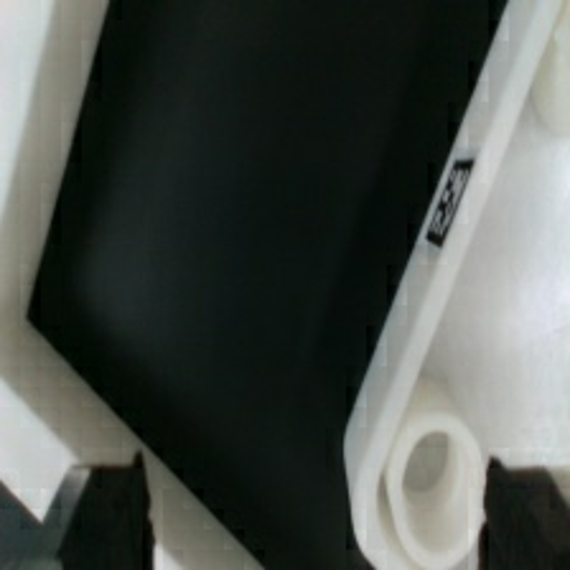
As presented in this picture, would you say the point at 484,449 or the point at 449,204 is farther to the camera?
the point at 484,449

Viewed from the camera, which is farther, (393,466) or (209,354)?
(209,354)

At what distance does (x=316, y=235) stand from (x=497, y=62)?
7.5cm

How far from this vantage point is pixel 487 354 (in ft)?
0.547

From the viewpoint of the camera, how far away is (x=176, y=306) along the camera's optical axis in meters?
0.172

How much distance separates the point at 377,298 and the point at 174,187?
0.089 meters

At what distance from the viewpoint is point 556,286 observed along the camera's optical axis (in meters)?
0.163

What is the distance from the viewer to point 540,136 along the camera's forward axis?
0.519 ft

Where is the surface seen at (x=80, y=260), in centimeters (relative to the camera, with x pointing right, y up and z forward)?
(-8.9, 0.5, 17.2)

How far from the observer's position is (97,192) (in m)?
0.170

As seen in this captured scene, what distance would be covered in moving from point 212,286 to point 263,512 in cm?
6.1

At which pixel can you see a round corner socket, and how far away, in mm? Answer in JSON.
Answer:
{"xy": [428, 474], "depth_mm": 172}

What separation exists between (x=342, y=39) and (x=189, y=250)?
0.079m

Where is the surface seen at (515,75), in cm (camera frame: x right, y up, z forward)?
(7.4, 3.8, 13.2)

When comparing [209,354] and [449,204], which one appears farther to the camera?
[209,354]

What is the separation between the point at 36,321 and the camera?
17.6cm

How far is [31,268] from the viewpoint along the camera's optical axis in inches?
6.70

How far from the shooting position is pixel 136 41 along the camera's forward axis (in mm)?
163
